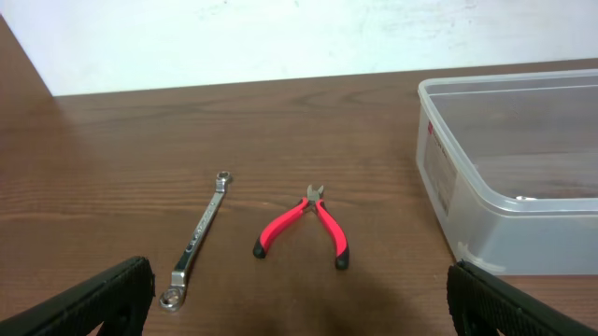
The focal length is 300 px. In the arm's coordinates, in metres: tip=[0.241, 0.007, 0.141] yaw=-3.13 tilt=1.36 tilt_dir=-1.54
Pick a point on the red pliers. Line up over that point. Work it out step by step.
Red pliers: at (312, 202)
Going straight down, the gripper lands: below the image
Error right in the image ~ 0.000 m
Error up in the image ~ 0.182 m
Image right, in the arm's axes = (cos(yaw), sin(yaw)) = (cos(-3.13), sin(-3.13)) = (-1.000, -0.012)
Image up, in the arm's axes = (-sin(yaw), cos(yaw)) = (0.012, -1.000)
Move = error right * image right + error up * image up = 0.000 * (-1.000, -0.012) + 0.182 * (0.012, -1.000) = (0.002, -0.182) m
Goal = tip + move = (0.241, 0.007) + (0.002, -0.182) = (0.243, -0.175) m
Distance to move = sqrt(0.002**2 + (-0.182)**2) = 0.182 m
Lined up before moving (within 0.02 m)? 0.182 >= 0.02, so no
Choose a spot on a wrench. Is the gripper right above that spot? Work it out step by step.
Wrench: at (173, 297)
Going straight down, the gripper lands: below the image
Error right in the image ~ -0.120 m
Error up in the image ~ 0.078 m
Image right, in the arm's axes = (cos(yaw), sin(yaw)) = (cos(-3.13), sin(-3.13)) = (-1.000, -0.012)
Image up, in the arm's axes = (-sin(yaw), cos(yaw)) = (0.012, -1.000)
Move = error right * image right + error up * image up = -0.120 * (-1.000, -0.012) + 0.078 * (0.012, -1.000) = (0.121, -0.077) m
Goal = tip + move = (0.241, 0.007) + (0.121, -0.077) = (0.362, -0.070) m
Distance to move = sqrt(0.121**2 + (-0.077)**2) = 0.143 m
Lined up (within 0.02 m)? 0.143 >= 0.02, so no
